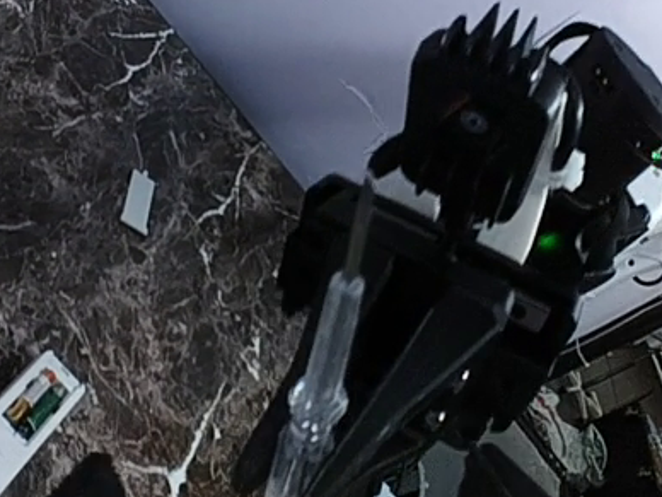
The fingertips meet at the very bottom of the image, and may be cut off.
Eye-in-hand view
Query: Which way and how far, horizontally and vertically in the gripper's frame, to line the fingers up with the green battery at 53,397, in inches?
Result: 5.5 left and 6.5 down
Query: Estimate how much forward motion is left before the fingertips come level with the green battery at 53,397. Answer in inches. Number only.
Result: 6.6
